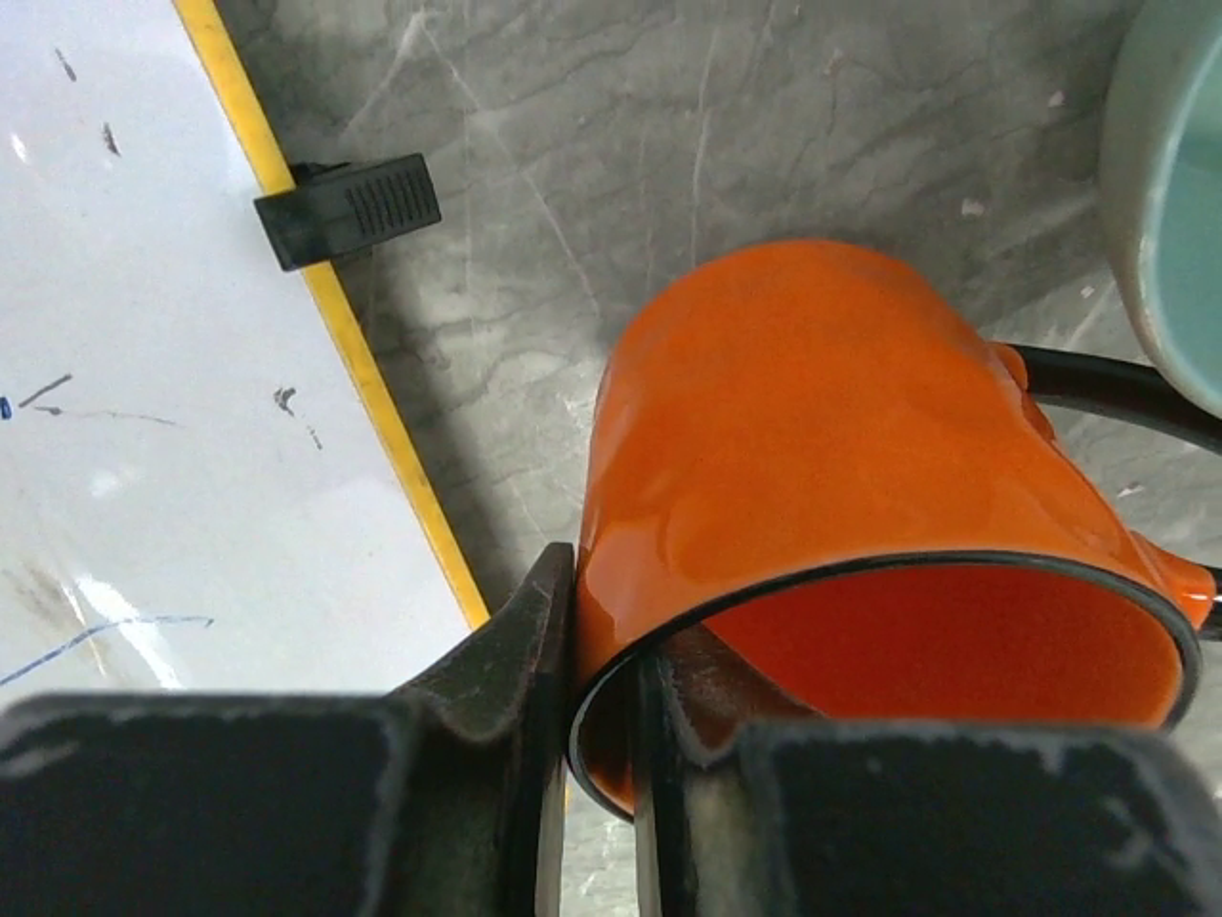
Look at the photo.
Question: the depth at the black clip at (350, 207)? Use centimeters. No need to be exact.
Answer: around 13 cm

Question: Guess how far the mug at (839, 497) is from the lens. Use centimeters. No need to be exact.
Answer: around 9 cm

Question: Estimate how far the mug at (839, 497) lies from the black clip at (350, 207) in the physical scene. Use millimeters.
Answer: around 98 mm

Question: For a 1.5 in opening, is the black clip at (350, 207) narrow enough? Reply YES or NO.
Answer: YES

